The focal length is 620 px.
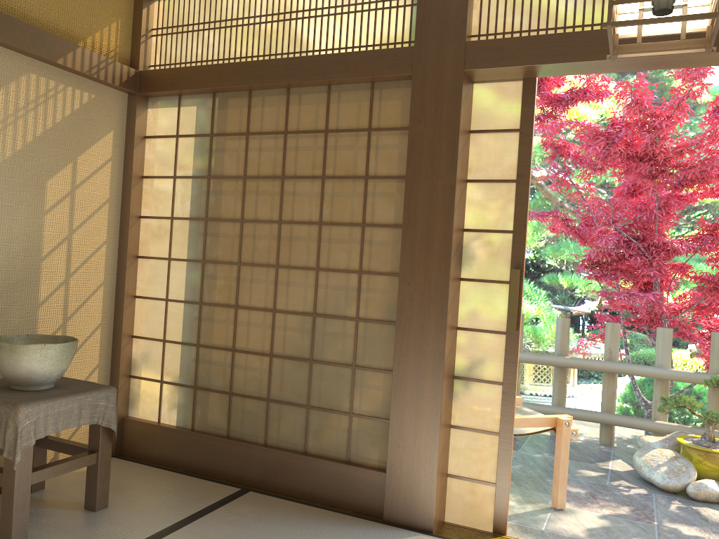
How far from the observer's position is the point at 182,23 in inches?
149

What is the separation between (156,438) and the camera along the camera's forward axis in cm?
374

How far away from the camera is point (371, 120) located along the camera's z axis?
3.27 meters

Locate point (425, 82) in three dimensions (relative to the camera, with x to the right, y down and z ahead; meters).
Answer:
(0.32, -0.92, 3.05)

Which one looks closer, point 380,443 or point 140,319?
point 380,443

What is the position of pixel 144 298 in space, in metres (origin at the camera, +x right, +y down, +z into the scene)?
(-1.33, 0.18, 3.86)

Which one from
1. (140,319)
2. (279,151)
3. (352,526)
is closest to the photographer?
(352,526)

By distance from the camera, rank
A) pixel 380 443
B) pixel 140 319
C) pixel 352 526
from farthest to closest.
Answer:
1. pixel 140 319
2. pixel 380 443
3. pixel 352 526

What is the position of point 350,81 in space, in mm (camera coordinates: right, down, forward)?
(-50, -990, 3269)

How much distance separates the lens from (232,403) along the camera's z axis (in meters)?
3.59

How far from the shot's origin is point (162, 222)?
12.6ft

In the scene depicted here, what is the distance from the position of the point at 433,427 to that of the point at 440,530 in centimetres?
52

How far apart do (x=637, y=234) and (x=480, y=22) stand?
9.99ft

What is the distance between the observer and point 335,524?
301 cm

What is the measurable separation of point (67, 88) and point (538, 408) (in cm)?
432

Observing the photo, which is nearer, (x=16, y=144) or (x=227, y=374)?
(x=16, y=144)

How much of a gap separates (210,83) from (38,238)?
4.19ft

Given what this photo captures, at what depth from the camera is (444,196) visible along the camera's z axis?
3.00 metres

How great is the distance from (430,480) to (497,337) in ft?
2.50

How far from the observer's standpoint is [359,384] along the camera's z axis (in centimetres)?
326

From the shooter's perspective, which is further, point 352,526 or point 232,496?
point 232,496

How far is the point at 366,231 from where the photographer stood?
3264 mm

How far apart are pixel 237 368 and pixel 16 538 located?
1.35 metres
